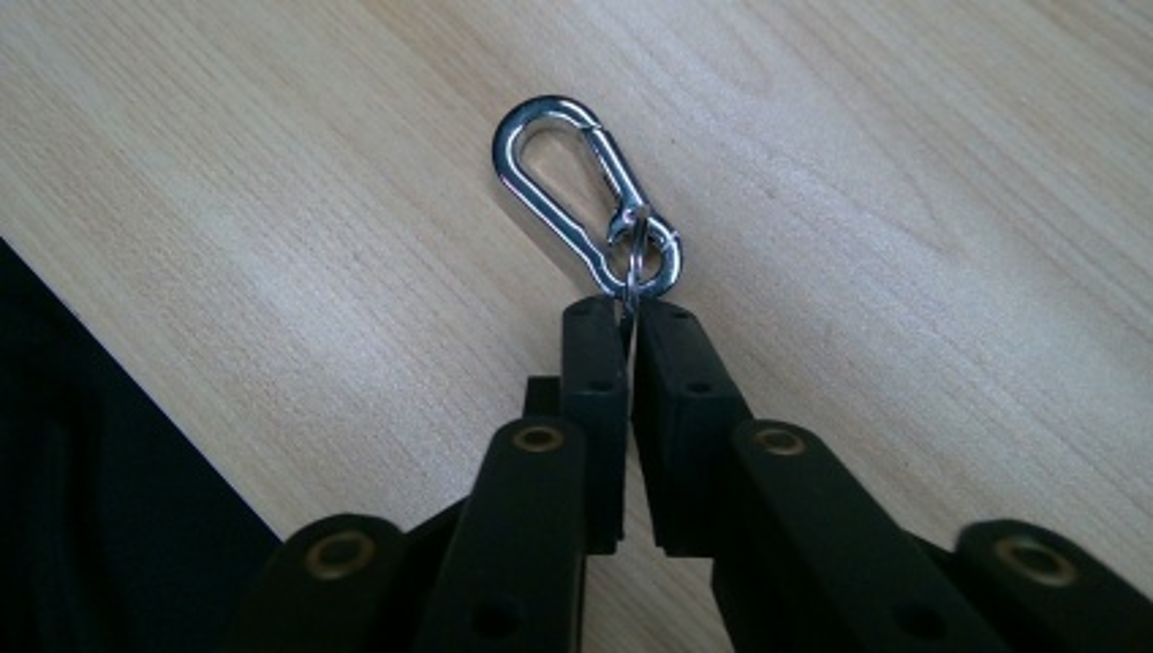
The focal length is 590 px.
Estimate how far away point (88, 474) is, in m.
0.130
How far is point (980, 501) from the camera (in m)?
0.110
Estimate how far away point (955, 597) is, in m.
0.048
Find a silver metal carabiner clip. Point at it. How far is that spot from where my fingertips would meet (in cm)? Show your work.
Where the fingertips would meet: pixel (622, 360), depth ≈ 11.2 cm
Silver metal carabiner clip: pixel (550, 112), depth ≈ 12.2 cm
Ahead = object depth - fingertip depth = 12.2 - 11.2 = 1.0 cm
Right of the fingertips ≈ -1.4 cm
Down from the fingertips ≈ -5.0 cm
Straight-line distance = √(ahead² + right² + down²) = √(1.0² + (-1.4)² + (-5.0)²) = 5.3 cm
